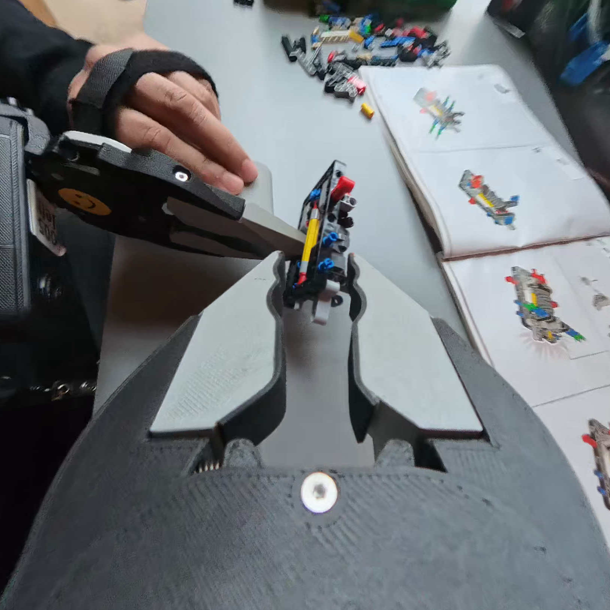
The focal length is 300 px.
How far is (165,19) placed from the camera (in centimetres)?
34.0

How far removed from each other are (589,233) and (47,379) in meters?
0.482

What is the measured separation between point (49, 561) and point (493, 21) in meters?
0.662

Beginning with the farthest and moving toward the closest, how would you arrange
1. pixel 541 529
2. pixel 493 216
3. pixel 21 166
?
pixel 493 216
pixel 21 166
pixel 541 529

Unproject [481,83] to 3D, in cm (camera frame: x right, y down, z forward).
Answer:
(22.4, -28.1, 35.5)

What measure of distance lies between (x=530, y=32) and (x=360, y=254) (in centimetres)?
44.7

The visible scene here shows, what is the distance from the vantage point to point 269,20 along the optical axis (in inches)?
14.17

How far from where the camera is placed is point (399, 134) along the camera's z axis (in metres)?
0.307

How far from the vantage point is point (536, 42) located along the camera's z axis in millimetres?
376

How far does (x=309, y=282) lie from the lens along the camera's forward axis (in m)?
0.168

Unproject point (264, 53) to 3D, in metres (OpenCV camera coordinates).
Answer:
(-0.047, -0.297, 0.339)

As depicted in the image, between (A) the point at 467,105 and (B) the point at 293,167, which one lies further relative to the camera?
(A) the point at 467,105

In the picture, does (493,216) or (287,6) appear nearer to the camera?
(493,216)

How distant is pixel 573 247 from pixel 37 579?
39.0 centimetres

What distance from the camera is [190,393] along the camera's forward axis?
7.3cm

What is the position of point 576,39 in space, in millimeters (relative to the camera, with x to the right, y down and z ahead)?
(322, -315, 324)

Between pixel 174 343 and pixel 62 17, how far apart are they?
209.3 centimetres

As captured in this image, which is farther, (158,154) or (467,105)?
(467,105)

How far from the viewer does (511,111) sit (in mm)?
340

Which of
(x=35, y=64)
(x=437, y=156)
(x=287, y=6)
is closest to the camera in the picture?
(x=35, y=64)

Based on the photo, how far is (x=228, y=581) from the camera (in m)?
0.044

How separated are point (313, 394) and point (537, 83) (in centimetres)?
49.0

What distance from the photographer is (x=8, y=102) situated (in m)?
0.160
